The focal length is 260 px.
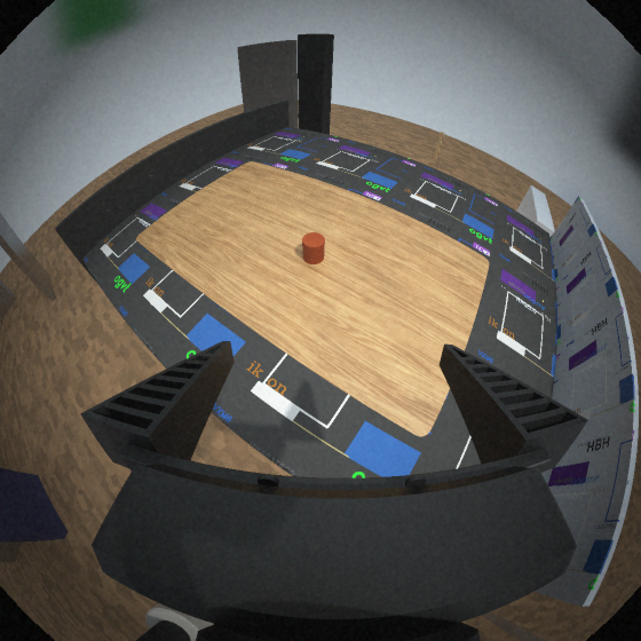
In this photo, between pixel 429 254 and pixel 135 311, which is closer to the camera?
pixel 135 311

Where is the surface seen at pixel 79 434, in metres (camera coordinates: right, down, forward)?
(-1.335, 0.631, 0.887)

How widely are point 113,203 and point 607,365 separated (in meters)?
1.048

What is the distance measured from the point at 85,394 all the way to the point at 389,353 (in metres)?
1.637

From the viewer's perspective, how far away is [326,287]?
402 millimetres

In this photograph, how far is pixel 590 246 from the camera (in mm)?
333

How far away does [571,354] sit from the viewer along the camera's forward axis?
0.312 m

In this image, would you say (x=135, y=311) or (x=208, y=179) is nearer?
(x=135, y=311)

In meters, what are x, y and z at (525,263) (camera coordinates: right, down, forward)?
(0.483, -0.133, 0.464)

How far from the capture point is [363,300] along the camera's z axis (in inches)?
15.41

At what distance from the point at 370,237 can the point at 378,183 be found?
225mm

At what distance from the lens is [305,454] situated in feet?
0.911

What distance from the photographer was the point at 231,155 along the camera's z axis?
67.6 centimetres

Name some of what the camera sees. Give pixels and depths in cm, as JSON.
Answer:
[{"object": "cylinder", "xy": [313, 247], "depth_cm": 39.3}]

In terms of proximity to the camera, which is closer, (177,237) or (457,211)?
(177,237)

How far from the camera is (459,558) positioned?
0.090 feet

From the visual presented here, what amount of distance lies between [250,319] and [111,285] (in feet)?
1.083

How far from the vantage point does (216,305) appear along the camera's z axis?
0.382 m
